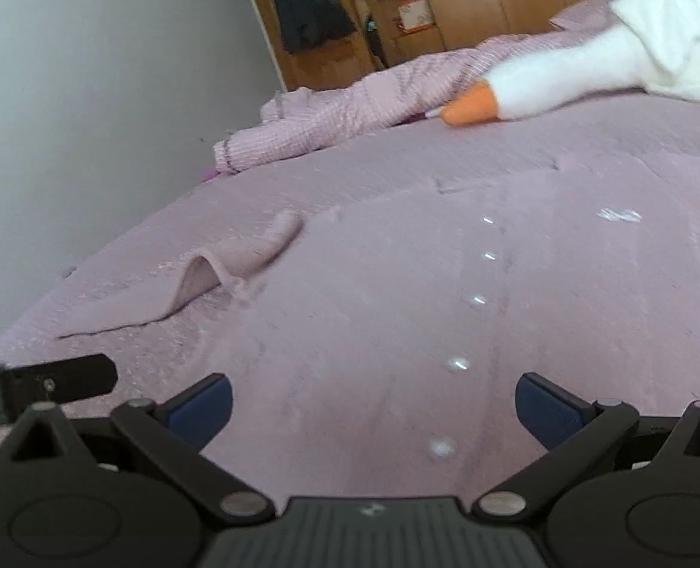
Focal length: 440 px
Prompt: From this vantage point, how far off is the pale pink buttoned garment located at (486, 308)? A rough figure will do. Don't use digits.
Response: Twenty-nine centimetres.

Prompt: So which is further, the surface at (343, 95) or the surface at (598, 326)?
Response: The surface at (343, 95).

Prompt: Estimate how far the surface at (369, 126) lies from the pale pink buttoned garment located at (486, 308) in the physical scene. A rough figure will do. Don't use digits.
Response: Eighty-seven centimetres.

Prompt: Distance of the surface at (451, 385) from the lens? A rough figure will do. Don't use digits.
Response: Twenty-four centimetres.

Prompt: Give me the range from the camera to the surface at (369, 126). A rough figure will do. Don't use digits.
Response: One hundred five centimetres.

